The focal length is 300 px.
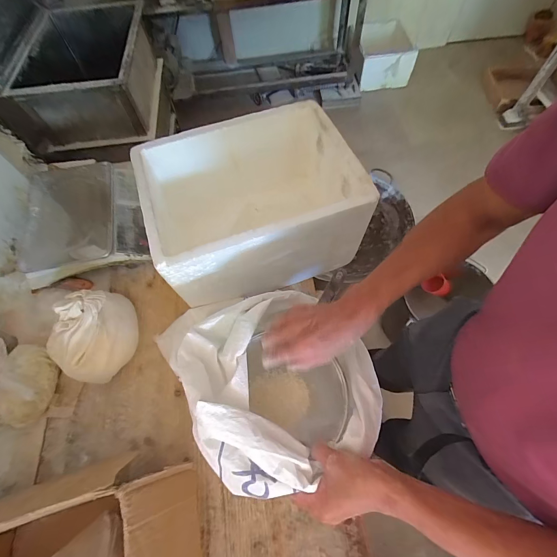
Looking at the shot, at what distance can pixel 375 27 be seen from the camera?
205.7cm

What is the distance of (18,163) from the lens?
1.267 metres

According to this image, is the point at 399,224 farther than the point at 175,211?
Yes

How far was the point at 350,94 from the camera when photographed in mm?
2489

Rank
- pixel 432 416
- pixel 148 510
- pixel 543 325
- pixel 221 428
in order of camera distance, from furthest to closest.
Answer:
1. pixel 432 416
2. pixel 148 510
3. pixel 221 428
4. pixel 543 325

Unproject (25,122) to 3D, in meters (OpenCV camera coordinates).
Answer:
(-1.242, -0.764, 1.453)

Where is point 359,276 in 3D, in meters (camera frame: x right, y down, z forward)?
(0.329, -0.009, 1.206)

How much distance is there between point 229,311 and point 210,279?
13.0 centimetres

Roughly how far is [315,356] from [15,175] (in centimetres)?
120.4

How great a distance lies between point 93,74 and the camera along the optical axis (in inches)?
81.87

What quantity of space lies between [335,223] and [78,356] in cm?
58.8

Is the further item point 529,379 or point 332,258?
point 332,258

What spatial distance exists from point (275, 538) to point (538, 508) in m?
0.449

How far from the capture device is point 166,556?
1.463 ft

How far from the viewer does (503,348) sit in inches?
12.12

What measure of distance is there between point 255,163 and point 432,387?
2.208 feet

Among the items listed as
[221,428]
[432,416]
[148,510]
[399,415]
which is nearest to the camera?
[221,428]

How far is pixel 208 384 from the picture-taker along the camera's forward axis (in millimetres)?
433

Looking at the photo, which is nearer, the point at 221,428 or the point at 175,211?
the point at 221,428

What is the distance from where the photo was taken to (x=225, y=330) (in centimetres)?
51.5

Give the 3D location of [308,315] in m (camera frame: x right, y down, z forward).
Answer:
(0.044, 0.054, 0.432)

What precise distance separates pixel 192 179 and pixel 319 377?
589 millimetres

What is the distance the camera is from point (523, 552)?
0.290 metres
